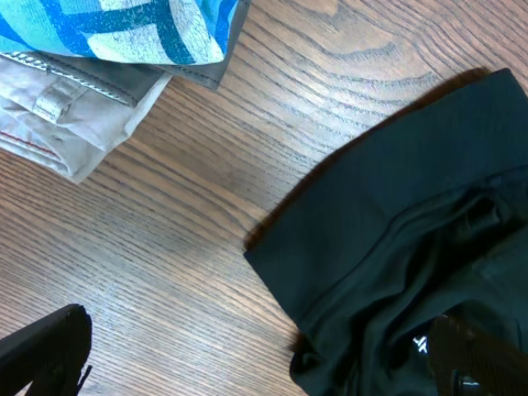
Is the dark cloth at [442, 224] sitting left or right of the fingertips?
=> Right
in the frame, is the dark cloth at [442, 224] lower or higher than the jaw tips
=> Higher
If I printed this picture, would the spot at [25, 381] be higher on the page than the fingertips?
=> No
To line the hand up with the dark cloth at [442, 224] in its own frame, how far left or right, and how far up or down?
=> 0.109 m right, then 0.036 m down
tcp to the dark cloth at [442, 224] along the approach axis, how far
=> 0.114 m
